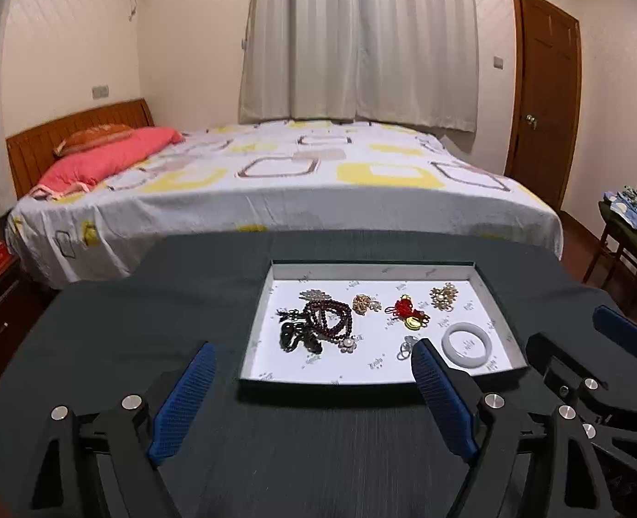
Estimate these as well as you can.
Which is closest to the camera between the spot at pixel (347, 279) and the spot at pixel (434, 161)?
The spot at pixel (347, 279)
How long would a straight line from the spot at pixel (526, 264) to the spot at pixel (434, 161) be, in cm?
50.7 cm
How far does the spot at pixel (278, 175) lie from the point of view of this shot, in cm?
71.0 cm
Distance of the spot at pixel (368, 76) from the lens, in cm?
157.0 cm
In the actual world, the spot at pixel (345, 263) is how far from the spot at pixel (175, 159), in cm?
97.4 cm
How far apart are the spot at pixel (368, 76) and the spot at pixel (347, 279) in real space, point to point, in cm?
170.2 cm
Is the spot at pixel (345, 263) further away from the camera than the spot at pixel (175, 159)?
No
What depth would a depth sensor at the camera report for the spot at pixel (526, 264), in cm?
48.5 cm
